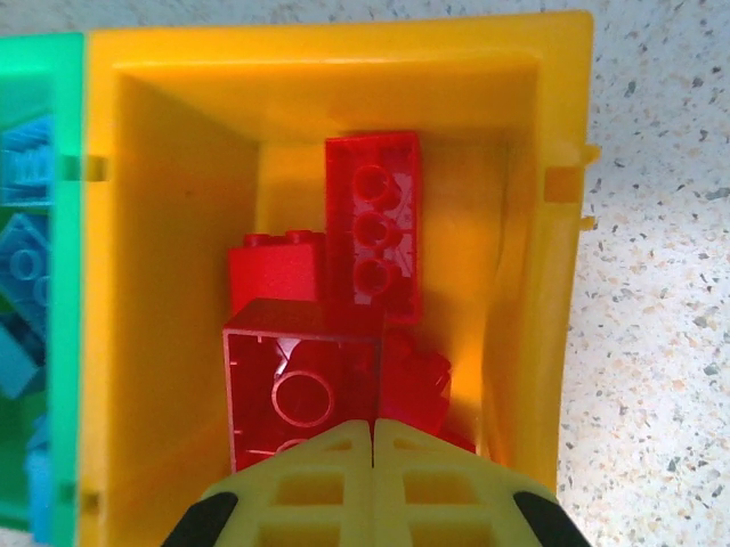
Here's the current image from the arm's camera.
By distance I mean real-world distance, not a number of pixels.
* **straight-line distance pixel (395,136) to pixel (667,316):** 4.5 in
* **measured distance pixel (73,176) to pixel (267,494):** 3.9 in
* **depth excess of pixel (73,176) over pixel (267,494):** 2.1 in
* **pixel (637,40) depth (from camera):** 6.0 in
